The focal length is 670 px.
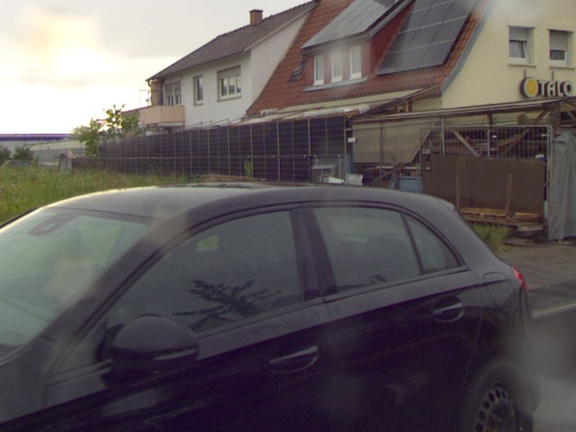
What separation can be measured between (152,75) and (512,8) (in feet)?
77.1

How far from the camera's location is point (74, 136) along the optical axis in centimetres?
4130

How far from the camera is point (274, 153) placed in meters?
21.3

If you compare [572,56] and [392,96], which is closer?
[392,96]

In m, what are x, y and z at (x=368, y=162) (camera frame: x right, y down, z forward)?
(2.12, -1.41, 18.32)

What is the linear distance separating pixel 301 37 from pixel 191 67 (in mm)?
7436

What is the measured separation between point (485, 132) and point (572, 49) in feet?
28.7

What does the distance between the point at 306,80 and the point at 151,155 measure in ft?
28.4

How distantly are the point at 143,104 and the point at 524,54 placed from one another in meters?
22.9

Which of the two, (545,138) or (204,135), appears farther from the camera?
(204,135)

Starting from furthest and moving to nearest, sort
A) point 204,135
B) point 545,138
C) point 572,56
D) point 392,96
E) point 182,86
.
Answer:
point 182,86 → point 204,135 → point 572,56 → point 392,96 → point 545,138

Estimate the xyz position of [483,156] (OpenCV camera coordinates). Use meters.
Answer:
(3.95, -1.18, 14.14)

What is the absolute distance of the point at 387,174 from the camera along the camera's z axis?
16.9 meters

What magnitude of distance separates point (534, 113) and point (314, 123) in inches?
269

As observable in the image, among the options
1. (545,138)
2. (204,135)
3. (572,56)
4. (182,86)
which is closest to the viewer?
(545,138)

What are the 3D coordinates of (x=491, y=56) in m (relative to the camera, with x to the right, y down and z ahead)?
(6.12, -4.67, 20.69)

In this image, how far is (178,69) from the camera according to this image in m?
35.1

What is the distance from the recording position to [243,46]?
2907cm

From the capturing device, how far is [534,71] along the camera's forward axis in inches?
840

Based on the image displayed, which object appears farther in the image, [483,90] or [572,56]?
[572,56]

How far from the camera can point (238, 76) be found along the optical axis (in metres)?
31.0

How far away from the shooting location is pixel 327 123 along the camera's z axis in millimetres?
18669

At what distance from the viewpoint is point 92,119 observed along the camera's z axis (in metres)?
41.2
